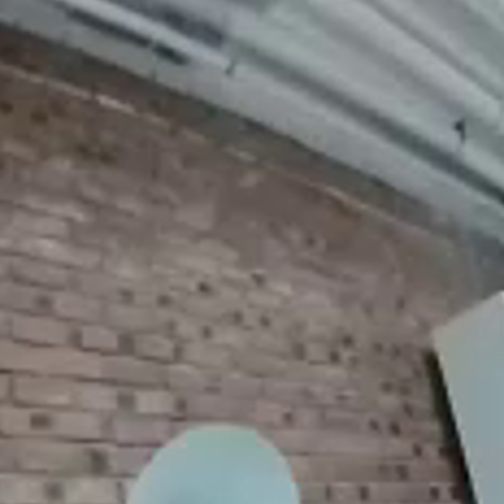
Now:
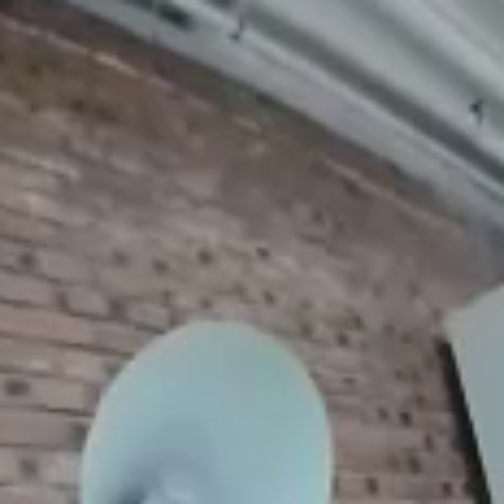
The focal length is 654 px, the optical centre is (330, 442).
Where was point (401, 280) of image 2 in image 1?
[390, 296]
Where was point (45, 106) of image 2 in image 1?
[53, 153]
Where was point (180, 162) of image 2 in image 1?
[178, 199]
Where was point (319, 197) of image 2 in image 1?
[310, 222]
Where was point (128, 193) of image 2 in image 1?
[132, 232]
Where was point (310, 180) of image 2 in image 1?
[302, 205]
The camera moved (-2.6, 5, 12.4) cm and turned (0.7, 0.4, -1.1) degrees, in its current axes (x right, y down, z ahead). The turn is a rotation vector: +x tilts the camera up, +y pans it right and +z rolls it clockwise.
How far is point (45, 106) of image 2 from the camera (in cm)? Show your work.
Match in image 1: (53, 153)
Lens distortion: too large to triangulate
Depth by eye ≈ 113.6 cm
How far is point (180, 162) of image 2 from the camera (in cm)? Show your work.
Match in image 1: (178, 199)
Lens distortion: too large to triangulate
Depth by eye ≈ 135.4 cm
